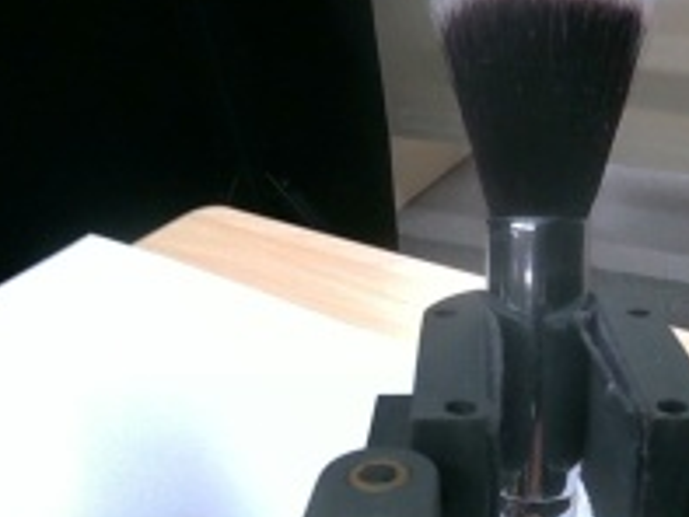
> Compare the depth of point (344, 127) and point (152, 96). Which is farther?
point (344, 127)
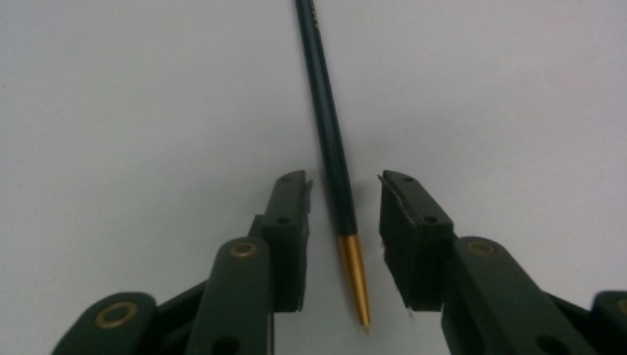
> Compare the depth of point (218, 269) and point (413, 28). Which is farther?
point (413, 28)
